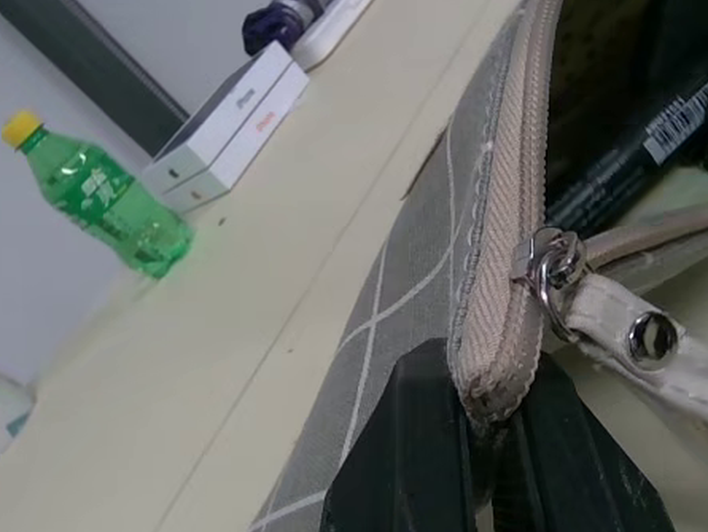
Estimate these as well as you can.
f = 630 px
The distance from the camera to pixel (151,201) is 20.7in.
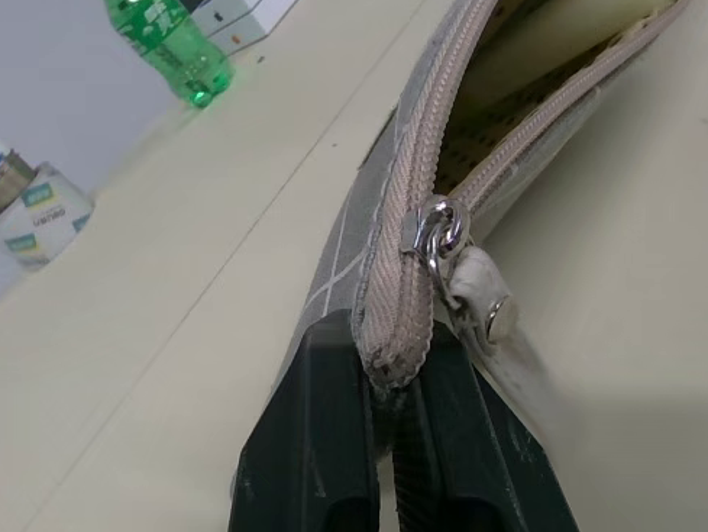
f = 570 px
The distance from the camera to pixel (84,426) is 10.6in.
